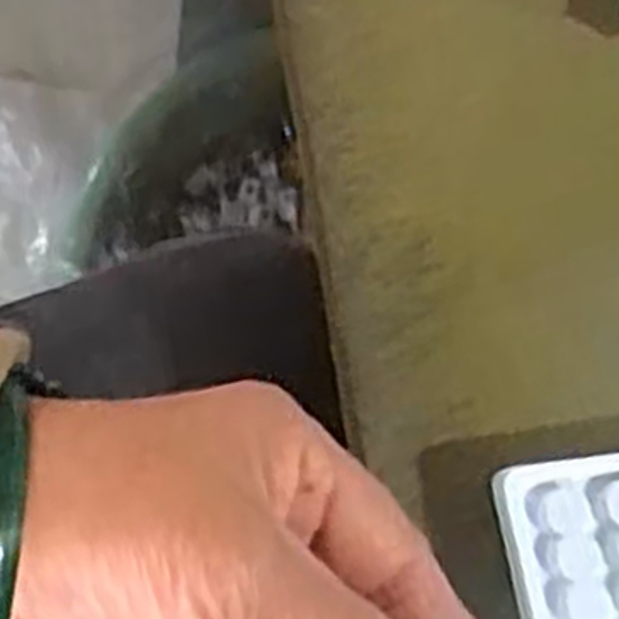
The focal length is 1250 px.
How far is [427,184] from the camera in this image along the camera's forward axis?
1.229 ft

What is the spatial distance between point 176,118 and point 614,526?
686 mm

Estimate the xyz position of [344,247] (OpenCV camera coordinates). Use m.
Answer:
(0.010, -0.018, 0.363)

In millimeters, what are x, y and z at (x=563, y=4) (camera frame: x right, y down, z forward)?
(78, -95, 398)

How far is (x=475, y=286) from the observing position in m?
0.369

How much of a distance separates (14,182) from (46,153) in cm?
4.2

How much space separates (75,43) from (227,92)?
23.7cm

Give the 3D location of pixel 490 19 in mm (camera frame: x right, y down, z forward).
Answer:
(55, -90, 392)

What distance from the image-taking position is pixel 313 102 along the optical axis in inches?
14.71

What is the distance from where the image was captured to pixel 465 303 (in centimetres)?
36.7

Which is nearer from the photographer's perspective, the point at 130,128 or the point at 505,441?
the point at 505,441

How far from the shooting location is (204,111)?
959 millimetres

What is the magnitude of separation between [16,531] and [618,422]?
0.189 meters

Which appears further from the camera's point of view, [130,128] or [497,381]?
[130,128]

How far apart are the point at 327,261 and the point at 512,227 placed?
0.057 meters

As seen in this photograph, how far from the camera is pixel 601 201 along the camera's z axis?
1.253ft

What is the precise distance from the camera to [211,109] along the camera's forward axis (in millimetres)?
959

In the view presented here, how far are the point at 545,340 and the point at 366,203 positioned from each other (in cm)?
6.4

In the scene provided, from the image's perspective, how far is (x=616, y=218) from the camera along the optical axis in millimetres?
381

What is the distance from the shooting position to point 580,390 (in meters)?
0.364
